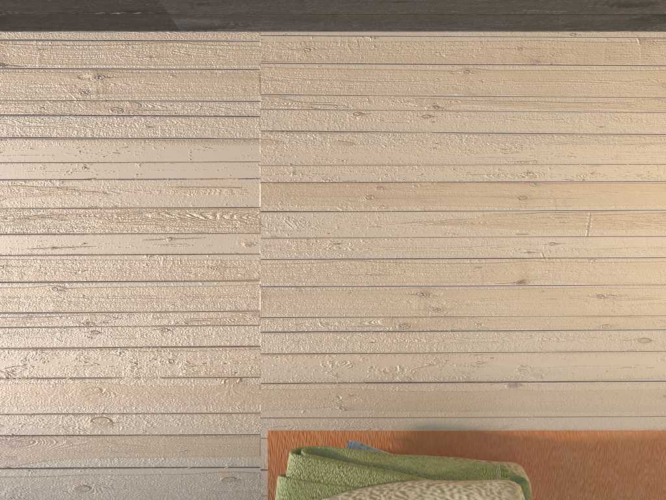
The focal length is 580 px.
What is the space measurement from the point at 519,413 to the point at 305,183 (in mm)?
495

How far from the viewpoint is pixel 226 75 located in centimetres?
91

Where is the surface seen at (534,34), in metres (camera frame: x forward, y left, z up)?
(0.91, -0.32, 0.34)

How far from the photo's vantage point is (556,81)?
91cm

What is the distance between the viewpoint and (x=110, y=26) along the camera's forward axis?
0.89m

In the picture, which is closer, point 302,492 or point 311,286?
point 302,492

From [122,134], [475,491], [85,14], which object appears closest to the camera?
[475,491]

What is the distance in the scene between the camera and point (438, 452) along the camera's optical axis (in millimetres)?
908

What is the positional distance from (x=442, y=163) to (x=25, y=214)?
2.18ft

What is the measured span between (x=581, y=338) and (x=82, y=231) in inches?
31.7

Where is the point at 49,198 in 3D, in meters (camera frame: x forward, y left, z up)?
(0.91, 0.45, 0.08)

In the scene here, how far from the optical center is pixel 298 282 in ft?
2.99

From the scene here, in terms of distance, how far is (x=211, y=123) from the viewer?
91cm

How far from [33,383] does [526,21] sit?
0.95 metres

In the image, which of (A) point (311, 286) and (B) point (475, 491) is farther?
(A) point (311, 286)

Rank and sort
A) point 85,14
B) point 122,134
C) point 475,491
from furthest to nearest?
point 122,134 → point 85,14 → point 475,491

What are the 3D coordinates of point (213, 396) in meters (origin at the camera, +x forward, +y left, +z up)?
(0.91, 0.19, -0.23)

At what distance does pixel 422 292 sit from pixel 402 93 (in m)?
0.32

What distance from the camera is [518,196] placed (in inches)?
35.8

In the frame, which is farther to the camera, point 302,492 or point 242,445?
point 242,445

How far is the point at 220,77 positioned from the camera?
0.91m

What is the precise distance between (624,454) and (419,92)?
0.66 metres

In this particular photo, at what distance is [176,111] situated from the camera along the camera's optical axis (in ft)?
2.99
